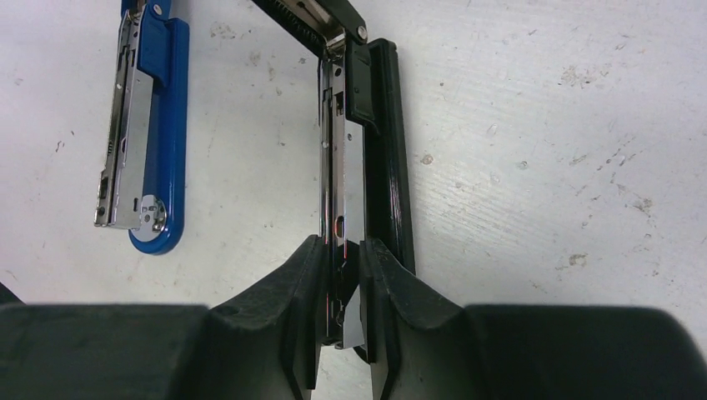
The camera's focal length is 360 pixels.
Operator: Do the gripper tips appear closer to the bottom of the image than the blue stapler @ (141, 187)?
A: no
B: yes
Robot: B
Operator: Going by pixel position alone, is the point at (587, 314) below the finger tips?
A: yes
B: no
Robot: A
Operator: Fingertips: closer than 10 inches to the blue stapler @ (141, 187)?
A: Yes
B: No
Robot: A
